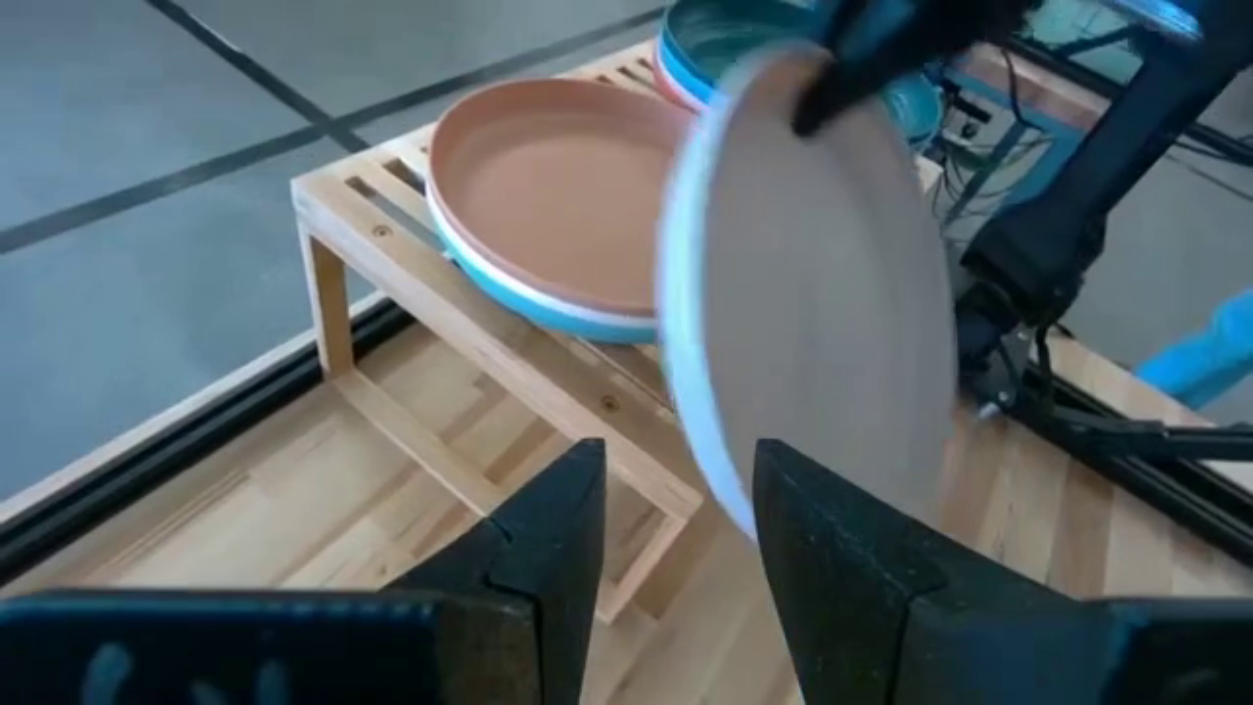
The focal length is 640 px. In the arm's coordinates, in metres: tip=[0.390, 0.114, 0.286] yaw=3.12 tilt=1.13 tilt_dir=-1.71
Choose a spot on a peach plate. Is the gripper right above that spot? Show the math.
Peach plate: pixel (558, 175)
Going straight down, the gripper lands: below the picture
Offset right in the picture ≈ -0.028 m
Offset up in the picture ≈ 0.245 m
Picture right, in the arm's axes = (cos(yaw), sin(yaw)) = (cos(3.12), sin(3.12)) = (-1.000, 0.022)
Picture up, in the arm's axes = (-sin(yaw), cos(yaw)) = (-0.022, -1.000)
Move = offset right * picture right + offset up * picture up = -0.028 * (-1.000, 0.022) + 0.245 * (-0.022, -1.000) = (0.023, -0.246) m
Target = tip + move = (0.390, 0.114) + (0.023, -0.246) = (0.413, -0.132) m
Length of the move = sqrt(0.023^2 + (-0.246)^2) = 0.247 m
Lined up (within 0.02 m)? 0.247 >= 0.02, so no
